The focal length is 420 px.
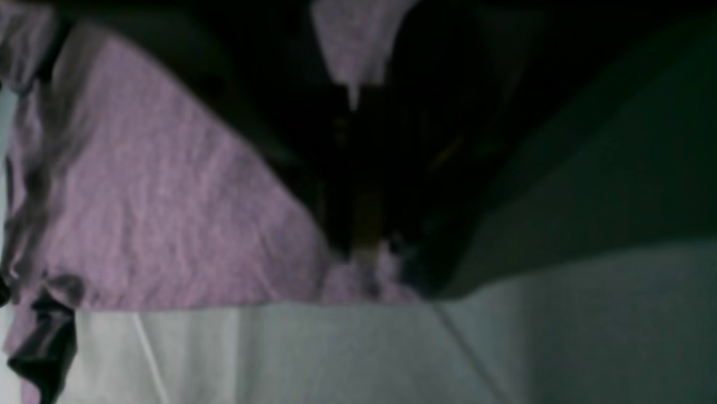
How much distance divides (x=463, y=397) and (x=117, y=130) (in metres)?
0.314

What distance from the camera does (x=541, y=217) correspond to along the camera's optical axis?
0.351 ft

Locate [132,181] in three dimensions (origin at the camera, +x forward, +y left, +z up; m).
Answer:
(0.298, 0.153, 0.014)

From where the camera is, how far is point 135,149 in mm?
300

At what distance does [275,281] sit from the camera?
18.2 centimetres

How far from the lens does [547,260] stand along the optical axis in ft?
0.345

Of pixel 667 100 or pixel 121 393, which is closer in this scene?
pixel 667 100

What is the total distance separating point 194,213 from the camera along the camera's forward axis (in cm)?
23.8

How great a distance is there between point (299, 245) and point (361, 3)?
100 mm

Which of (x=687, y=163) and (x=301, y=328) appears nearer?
(x=687, y=163)

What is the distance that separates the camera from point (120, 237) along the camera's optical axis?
0.302 m

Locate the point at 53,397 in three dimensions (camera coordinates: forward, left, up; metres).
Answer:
(0.368, 0.244, -0.156)

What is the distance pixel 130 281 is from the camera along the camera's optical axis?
0.284 metres

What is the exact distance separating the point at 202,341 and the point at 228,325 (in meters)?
0.023

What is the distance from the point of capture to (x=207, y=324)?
218 millimetres

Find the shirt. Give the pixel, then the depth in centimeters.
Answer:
(147,209), 27.8 centimeters

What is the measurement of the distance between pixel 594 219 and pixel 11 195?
0.589 m

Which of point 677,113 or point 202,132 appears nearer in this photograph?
point 677,113
